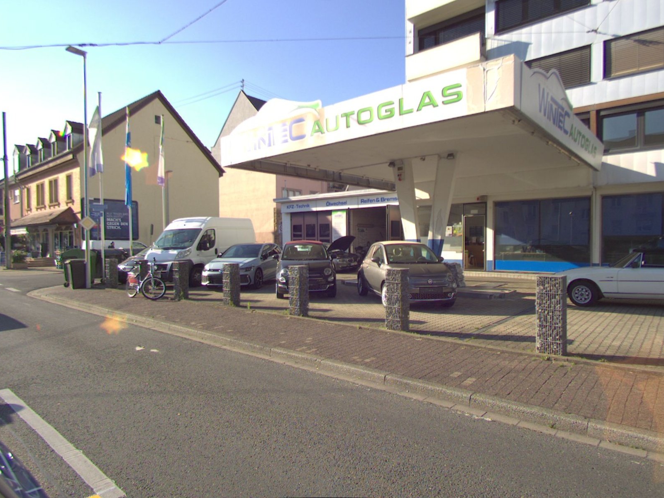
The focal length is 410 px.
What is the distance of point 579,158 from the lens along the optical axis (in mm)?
11732

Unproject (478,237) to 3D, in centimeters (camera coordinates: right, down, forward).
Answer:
(792, -62, 2250)

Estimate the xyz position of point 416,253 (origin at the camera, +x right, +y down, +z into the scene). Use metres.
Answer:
(2.01, 0.11, 9.87)

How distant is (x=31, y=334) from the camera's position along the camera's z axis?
742 centimetres

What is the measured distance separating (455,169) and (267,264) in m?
6.68

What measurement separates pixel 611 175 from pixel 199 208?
29689mm

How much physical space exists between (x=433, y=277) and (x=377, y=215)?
16795 mm

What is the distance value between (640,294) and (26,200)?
43892 millimetres

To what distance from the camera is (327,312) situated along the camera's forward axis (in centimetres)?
893

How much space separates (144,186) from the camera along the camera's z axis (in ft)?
103

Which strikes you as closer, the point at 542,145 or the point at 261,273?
the point at 542,145

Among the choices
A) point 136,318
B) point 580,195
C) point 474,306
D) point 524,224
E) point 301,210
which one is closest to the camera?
point 136,318

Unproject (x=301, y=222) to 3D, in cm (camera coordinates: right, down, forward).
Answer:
(-182, -158, 2501)

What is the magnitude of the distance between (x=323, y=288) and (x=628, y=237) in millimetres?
10902

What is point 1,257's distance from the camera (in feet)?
91.4

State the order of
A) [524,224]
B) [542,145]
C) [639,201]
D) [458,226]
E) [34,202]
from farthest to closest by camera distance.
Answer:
[34,202], [458,226], [524,224], [639,201], [542,145]

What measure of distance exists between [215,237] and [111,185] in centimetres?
1892

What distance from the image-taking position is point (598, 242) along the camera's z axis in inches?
575

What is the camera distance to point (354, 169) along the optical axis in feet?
48.0

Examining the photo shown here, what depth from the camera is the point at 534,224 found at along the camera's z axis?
52.4 feet

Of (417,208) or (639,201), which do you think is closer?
(417,208)

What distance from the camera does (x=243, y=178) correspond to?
4486 cm

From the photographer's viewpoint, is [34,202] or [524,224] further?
[34,202]
